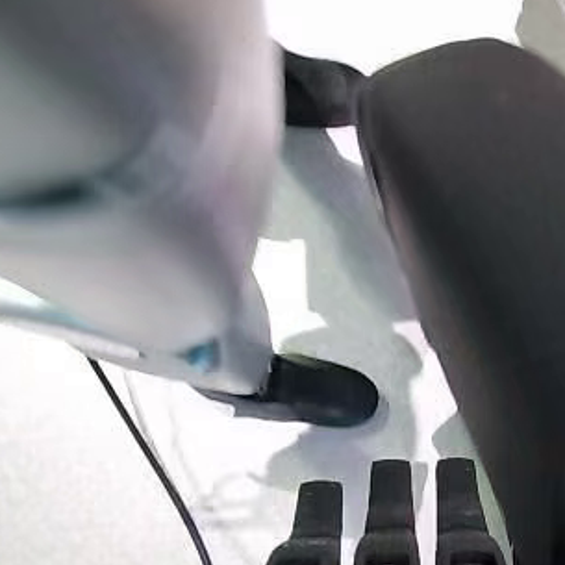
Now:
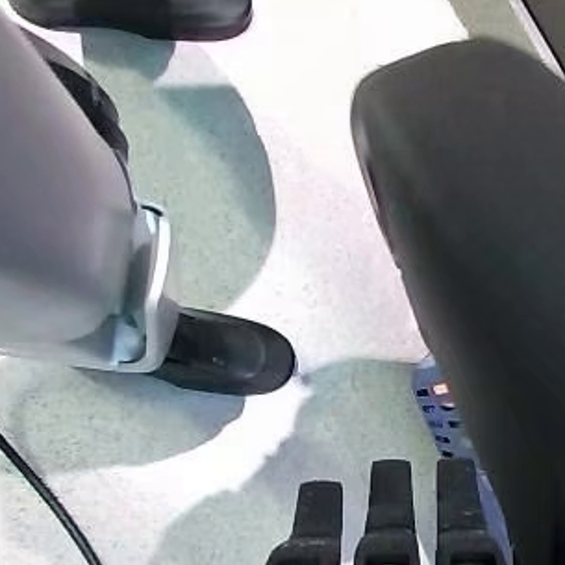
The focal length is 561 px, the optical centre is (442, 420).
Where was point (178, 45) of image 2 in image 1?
[308, 130]
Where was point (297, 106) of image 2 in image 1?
hidden
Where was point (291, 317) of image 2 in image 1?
[378, 363]
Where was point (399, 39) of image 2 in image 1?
hidden
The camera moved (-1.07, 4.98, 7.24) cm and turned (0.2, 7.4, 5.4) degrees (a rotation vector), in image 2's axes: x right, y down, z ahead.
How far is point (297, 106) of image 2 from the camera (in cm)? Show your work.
Same point in image 1: hidden, so can't triangulate
Depth by eye: about 53.1 cm
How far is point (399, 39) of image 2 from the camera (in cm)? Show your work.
Same point in image 1: hidden, so can't triangulate
Depth by eye: about 55.9 cm
